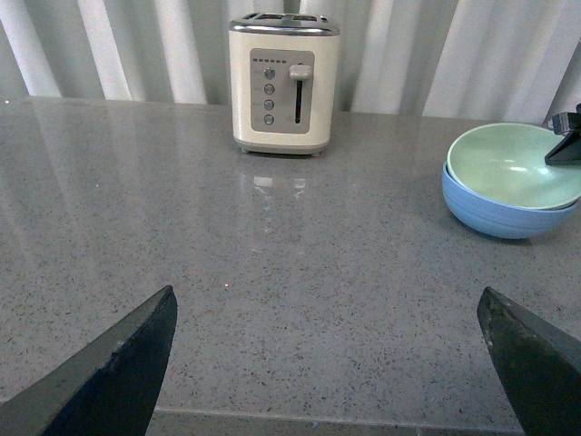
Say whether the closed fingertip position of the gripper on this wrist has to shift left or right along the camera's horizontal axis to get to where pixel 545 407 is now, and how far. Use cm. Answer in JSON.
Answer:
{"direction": "right", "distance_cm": 4.7}

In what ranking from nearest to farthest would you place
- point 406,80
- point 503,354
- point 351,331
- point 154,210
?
point 503,354 < point 351,331 < point 154,210 < point 406,80

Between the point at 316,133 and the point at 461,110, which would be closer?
the point at 316,133

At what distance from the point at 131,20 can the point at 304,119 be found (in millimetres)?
482

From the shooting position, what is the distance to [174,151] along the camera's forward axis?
58.0 cm

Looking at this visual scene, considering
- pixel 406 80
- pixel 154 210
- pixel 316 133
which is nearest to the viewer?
pixel 154 210

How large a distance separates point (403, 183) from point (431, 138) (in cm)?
23.3

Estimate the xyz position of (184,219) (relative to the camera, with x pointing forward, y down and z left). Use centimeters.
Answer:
(40.7, -0.5, 11.9)

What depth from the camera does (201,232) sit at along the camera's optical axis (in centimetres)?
38.7

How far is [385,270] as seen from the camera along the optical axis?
1.128ft

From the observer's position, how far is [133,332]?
7.7 cm

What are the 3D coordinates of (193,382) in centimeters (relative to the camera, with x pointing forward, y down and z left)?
(23.7, 10.5, 6.3)

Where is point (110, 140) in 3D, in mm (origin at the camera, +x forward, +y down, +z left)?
(615, -142, 307)

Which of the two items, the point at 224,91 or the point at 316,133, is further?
the point at 224,91

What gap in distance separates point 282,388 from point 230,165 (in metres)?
0.368

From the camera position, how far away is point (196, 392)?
0.760ft

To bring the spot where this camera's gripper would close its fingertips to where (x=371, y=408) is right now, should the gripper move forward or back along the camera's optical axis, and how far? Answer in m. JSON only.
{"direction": "forward", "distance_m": 0.125}

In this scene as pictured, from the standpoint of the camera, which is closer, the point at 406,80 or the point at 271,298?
the point at 271,298

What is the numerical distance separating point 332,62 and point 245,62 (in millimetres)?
115

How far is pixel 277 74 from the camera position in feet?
1.562

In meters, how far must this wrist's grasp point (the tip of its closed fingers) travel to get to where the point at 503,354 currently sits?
0.048

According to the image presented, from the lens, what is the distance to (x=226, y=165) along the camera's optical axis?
1.762ft

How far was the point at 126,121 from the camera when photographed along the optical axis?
0.709m

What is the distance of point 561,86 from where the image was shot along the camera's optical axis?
2.530ft

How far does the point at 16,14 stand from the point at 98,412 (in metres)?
0.935

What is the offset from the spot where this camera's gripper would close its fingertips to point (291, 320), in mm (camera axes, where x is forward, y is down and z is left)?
(185, 55, 8)

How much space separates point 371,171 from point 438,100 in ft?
1.198
